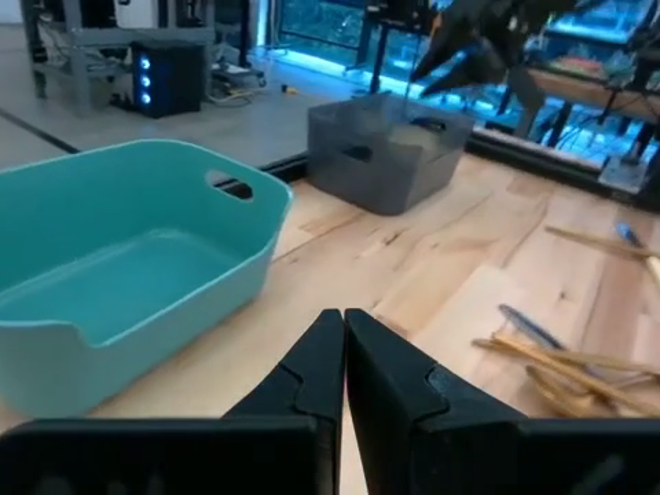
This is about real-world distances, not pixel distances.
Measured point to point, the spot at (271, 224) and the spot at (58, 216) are 15 cm apart.
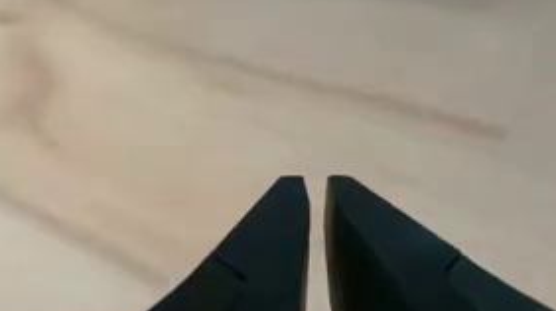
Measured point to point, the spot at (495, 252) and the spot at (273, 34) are 10 cm apart.
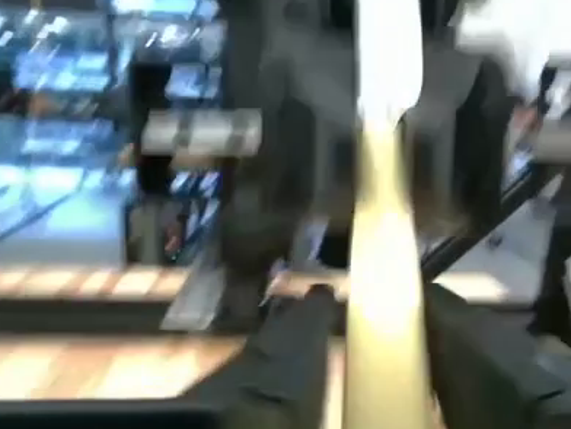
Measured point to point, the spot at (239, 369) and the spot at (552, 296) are 56 cm apart.
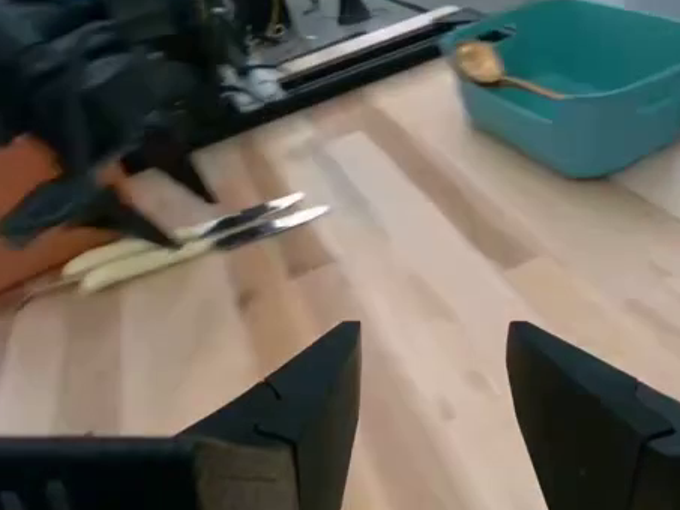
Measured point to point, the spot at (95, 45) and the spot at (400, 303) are 25 cm apart.
